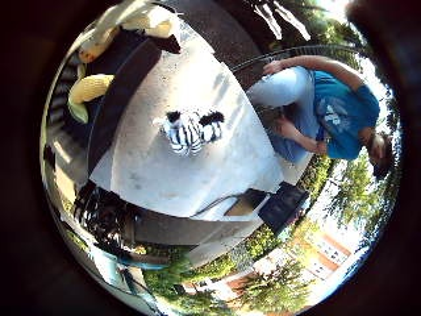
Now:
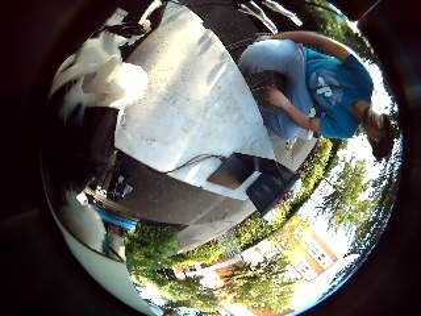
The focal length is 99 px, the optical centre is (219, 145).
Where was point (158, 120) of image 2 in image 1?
[177, 178]
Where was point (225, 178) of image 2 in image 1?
[240, 209]
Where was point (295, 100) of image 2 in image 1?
[303, 127]
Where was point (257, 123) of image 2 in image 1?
[269, 156]
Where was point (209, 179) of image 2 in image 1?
[226, 214]
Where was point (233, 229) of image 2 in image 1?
[243, 243]
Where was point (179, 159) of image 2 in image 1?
[199, 206]
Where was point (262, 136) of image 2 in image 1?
[273, 166]
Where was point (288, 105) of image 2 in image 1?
[299, 137]
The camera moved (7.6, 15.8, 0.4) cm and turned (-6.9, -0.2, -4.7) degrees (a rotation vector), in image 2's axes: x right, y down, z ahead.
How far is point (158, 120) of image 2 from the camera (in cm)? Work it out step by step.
Same point in image 1: (177, 178)
Lens distortion: too large to triangulate
Estimated depth ≈ 32.7 cm
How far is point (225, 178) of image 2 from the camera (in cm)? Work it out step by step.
Same point in image 1: (240, 209)
Lens distortion: too large to triangulate
Estimated depth ≈ 65.0 cm
